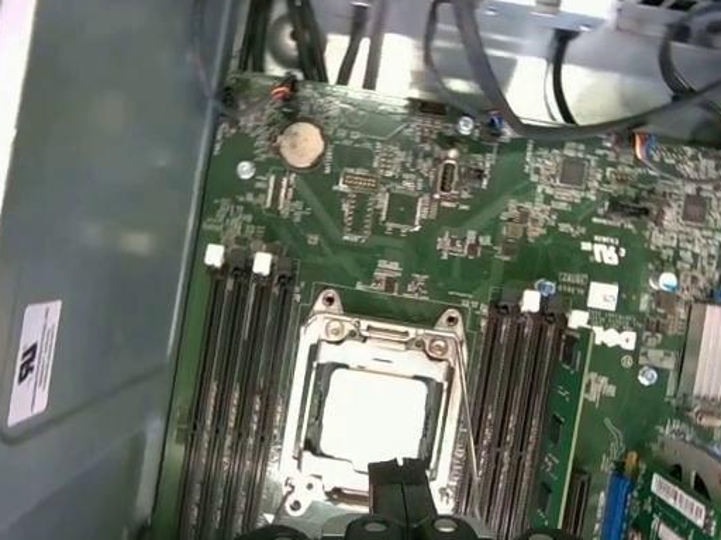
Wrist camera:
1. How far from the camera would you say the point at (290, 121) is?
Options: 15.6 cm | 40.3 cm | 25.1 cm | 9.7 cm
25.1 cm
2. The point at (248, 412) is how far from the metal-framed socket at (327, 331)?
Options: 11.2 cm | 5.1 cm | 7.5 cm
5.1 cm
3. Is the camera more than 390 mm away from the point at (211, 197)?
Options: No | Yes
No
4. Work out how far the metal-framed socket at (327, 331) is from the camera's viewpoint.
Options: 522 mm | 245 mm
245 mm
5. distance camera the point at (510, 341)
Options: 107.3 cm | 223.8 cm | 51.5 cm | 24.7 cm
24.7 cm
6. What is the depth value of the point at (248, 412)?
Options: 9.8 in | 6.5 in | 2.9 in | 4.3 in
9.8 in
